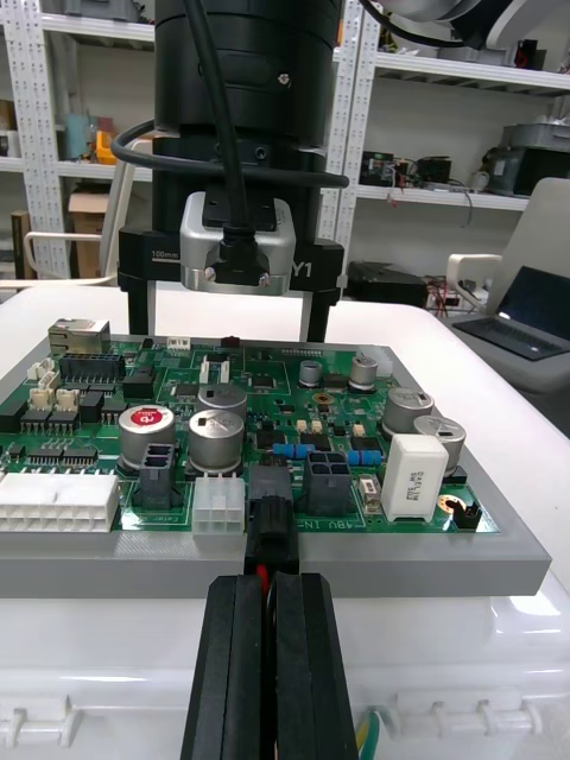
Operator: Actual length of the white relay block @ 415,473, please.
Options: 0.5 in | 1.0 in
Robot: 1.0 in
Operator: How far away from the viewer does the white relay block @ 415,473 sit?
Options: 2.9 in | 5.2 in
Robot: 5.2 in
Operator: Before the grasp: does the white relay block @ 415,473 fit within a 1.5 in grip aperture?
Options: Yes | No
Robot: Yes
